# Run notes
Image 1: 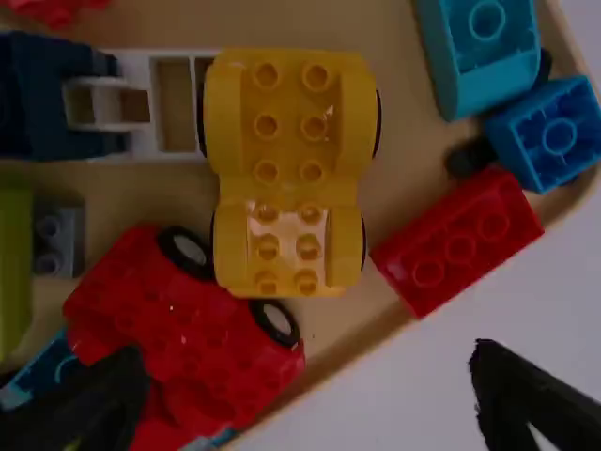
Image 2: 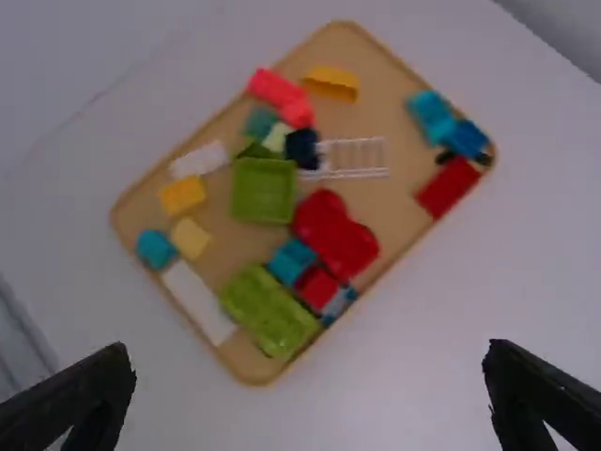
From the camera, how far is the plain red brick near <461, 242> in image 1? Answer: The camera depth at the plain red brick near <461, 242> in image 1 is 15.4cm.
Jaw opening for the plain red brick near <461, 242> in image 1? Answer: The real-world width of the plain red brick near <461, 242> in image 1 is close to 3.8cm.
